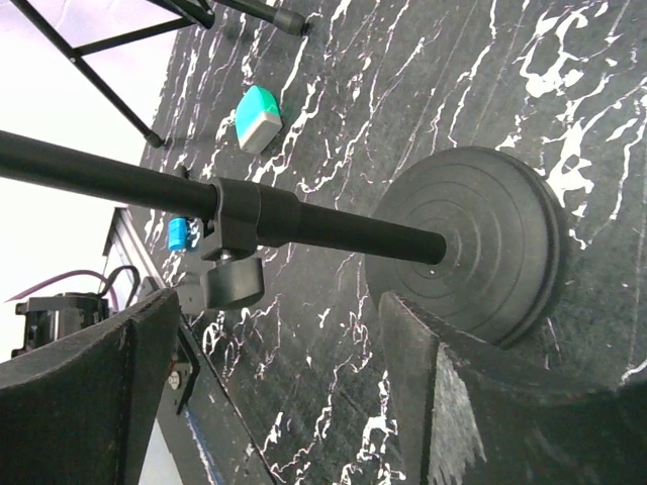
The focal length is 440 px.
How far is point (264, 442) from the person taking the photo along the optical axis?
0.348m

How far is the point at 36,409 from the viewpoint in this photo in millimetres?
65

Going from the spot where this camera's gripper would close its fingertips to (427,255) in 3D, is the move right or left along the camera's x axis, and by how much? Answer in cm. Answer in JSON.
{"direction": "right", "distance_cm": 6.6}

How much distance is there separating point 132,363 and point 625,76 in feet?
0.726

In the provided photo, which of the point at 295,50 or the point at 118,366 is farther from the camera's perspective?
the point at 295,50

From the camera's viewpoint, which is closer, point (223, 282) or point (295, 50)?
point (223, 282)

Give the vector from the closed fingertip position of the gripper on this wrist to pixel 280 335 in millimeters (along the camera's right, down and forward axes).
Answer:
(-19, 56, 201)

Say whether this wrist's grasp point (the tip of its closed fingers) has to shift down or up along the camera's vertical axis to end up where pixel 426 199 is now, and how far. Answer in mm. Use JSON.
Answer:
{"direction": "up", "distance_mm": 42}

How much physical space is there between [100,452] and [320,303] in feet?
0.775

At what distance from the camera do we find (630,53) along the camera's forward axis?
0.194 m

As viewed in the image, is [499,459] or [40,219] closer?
[499,459]

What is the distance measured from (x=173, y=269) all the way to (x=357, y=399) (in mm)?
329

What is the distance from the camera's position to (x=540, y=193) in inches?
7.68

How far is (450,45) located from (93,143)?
1.874 feet

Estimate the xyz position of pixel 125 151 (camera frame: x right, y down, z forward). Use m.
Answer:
(-0.312, -0.144, 0.674)

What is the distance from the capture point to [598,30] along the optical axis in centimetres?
20.4

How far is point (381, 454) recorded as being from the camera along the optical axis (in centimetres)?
26.1

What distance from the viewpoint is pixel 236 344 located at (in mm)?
398

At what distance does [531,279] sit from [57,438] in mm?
186

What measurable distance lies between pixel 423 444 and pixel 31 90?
686 mm

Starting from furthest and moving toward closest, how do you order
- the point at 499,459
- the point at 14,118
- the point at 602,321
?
the point at 14,118 → the point at 602,321 → the point at 499,459

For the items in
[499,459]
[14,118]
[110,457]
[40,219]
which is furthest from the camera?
[40,219]

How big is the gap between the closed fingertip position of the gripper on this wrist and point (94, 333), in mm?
62

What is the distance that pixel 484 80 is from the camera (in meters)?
0.244

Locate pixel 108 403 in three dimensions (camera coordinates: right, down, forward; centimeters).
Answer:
(-4.6, 3.4, 9.0)

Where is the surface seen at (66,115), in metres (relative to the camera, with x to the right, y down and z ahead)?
(-0.371, -0.183, 0.610)

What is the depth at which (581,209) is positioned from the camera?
0.199 metres
